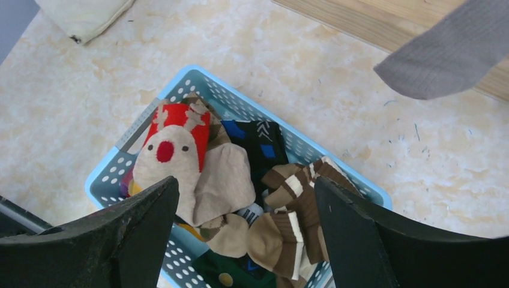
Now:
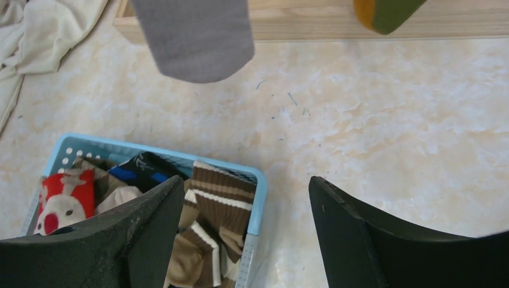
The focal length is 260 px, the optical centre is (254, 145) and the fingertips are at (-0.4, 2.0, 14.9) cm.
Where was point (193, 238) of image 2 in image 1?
[281, 224]
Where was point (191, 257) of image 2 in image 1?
[274, 241]
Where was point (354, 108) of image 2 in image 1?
[478, 171]
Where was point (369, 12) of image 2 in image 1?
out of view
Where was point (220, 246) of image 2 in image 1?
[304, 243]
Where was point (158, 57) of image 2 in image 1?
[399, 57]
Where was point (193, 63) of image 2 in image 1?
[419, 74]
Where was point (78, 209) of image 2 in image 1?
[193, 148]
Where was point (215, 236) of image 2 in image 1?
[303, 232]
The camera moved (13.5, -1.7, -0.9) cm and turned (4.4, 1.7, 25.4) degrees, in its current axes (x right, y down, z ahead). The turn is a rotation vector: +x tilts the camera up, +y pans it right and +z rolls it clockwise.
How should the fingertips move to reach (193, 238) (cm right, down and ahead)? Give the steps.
Match in image 1: (281, 224)
Lens distortion: small
Without the rotation = (281, 224) rotated by (-4.4, -1.7, -25.4) degrees = (310, 227)
Parallax in x = 310 - 193 = 117 px
Pixels from centre = 310 - 254 = 56 px
Depth = (focal length * move right - pixels from centre * move ahead) / parallax = (260 * 13.5 - 56 * (-0.9)) / 117 = (3510 - (-50.4)) / 117 = 3560.4 / 117 = 30.4 cm
Right of the camera = (x - centre x) * depth / focal length = (193 - 254) * 30.4 / 260 = -7.1 cm
Down from the camera = (y - centre y) * depth / focal length = (238 - 145) * 30.4 / 260 = 10.9 cm
From the fingertips = (right, down, depth) - fingertips = (-7.1, 10.9, 30.4) - (-0.4, 2.0, 14.9) = (-6.7, 8.9, 15.5) cm
Would the fingertips close on that exact spot? no
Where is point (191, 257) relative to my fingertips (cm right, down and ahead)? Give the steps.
Match in image 1: (274, 241)
Lens distortion: small
Without the rotation = (274, 241) rotated by (-4.4, -1.7, -25.4) degrees = (312, 246)
Parallax in x = 312 - 191 = 121 px
Pixels from centre = 312 - 254 = 58 px
Depth = (focal length * move right - pixels from centre * move ahead) / parallax = (260 * 13.5 - 58 * (-0.9)) / 121 = (3510 - (-52.2)) / 121 = 3562.2 / 121 = 29.4 cm
Right of the camera = (x - centre x) * depth / focal length = (191 - 254) * 29.4 / 260 = -7.1 cm
Down from the camera = (y - centre y) * depth / focal length = (257 - 145) * 29.4 / 260 = 12.7 cm
From the fingertips = (right, down, depth) - fingertips = (-7.1, 12.7, 29.4) - (-0.4, 2.0, 14.9) = (-6.7, 10.7, 14.5) cm
Would the fingertips close on that exact spot? no
